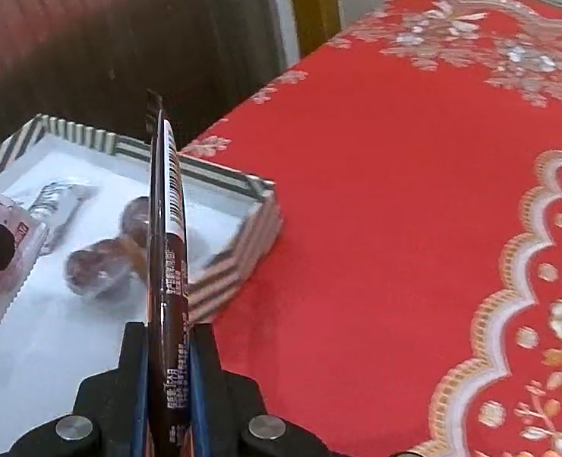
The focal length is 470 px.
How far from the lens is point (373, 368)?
0.682ft

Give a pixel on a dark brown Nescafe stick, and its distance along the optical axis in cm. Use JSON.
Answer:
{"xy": [168, 264], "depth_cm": 10.8}

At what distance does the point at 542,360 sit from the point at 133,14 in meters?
0.496

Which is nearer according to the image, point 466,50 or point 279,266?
point 279,266

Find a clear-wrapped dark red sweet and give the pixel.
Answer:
(106, 268)

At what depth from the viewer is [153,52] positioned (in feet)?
1.682

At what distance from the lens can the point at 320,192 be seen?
28.9 cm

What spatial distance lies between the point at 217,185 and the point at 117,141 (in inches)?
3.31

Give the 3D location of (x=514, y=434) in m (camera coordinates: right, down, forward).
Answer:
(0.110, 0.088, 0.177)

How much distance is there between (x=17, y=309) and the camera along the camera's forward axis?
0.794ft

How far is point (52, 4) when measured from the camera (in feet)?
1.247

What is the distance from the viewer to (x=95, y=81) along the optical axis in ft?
1.513

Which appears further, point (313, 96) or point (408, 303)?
point (313, 96)

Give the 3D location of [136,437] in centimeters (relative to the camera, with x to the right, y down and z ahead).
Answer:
(-2.4, 3.8, 7.5)

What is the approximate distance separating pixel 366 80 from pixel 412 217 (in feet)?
0.507

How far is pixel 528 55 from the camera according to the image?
0.384m

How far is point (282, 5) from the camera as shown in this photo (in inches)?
25.31

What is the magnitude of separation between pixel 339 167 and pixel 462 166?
0.084m

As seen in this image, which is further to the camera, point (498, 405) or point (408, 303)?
point (408, 303)
